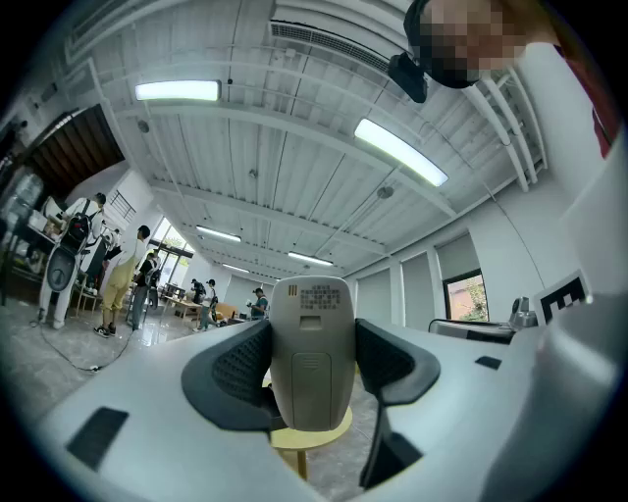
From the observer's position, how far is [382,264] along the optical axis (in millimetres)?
3904

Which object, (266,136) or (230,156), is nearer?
(266,136)

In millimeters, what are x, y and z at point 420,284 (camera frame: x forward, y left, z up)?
(2748, -2321, -758)

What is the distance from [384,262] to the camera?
12.595 ft

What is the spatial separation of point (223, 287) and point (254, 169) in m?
5.163

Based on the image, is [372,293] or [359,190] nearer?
[359,190]

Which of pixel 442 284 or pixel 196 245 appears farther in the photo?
pixel 196 245

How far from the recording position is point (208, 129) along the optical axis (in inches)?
57.97

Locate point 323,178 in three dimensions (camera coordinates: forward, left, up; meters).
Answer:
(2.127, -0.171, 1.069)

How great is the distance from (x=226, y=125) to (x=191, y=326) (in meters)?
5.879

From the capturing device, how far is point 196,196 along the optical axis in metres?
2.507

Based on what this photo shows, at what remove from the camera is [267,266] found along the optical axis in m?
5.691

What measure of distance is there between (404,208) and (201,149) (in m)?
3.527

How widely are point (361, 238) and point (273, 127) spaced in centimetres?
278.6

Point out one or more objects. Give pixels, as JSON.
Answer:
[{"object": "pale grey remote control", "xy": [310, 363]}]

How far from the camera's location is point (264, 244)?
176.51 inches

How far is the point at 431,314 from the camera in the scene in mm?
2313

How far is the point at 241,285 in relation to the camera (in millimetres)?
5886
